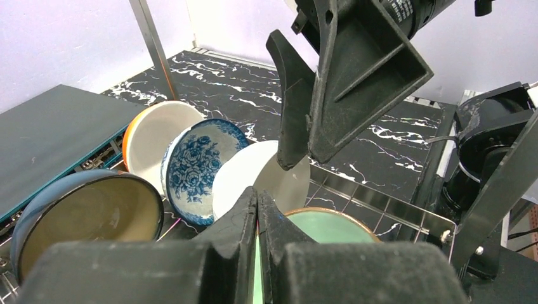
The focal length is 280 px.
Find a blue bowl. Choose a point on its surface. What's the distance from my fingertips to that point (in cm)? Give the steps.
Where the fingertips would meet: pixel (259, 187), depth ~ 14.9 cm
Blue bowl: pixel (204, 147), depth ~ 33.4 cm
Ahead = object depth - fingertip depth = 33.4 - 14.9 = 18.5 cm
Right of the fingertips ~ -7.0 cm
Down from the fingertips ~ -2.7 cm
Total distance = sqrt(ahead**2 + right**2 + down**2) = sqrt(18.5**2 + (-7.0)**2 + (-2.7)**2) = 20.0 cm
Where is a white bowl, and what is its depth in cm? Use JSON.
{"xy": [252, 169], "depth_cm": 22.5}
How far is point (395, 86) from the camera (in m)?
0.162
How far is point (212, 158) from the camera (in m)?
0.347
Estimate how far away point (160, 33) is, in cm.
77.3
